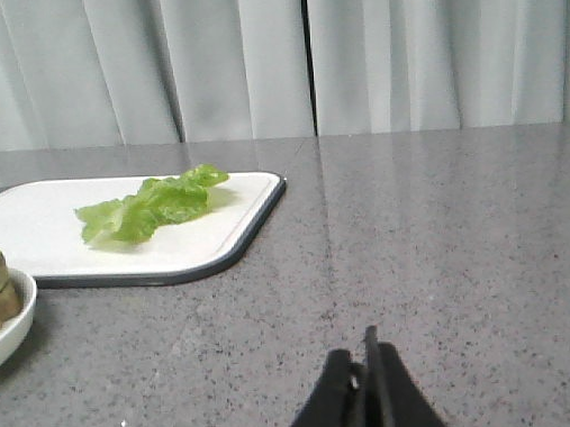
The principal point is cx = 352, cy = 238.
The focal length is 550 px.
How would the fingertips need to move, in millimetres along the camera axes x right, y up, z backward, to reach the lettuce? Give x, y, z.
-163, 66, -375
